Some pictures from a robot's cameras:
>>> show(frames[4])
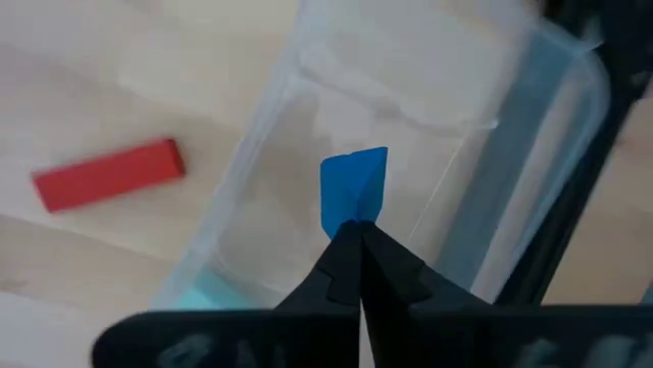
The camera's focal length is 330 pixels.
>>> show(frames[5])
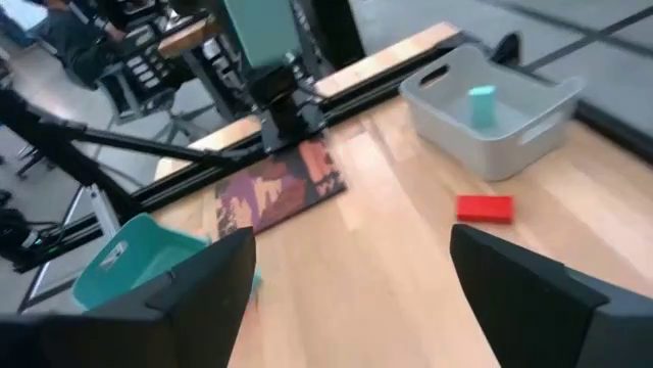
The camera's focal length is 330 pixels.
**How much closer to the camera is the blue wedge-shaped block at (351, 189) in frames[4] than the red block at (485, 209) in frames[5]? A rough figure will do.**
26 cm.

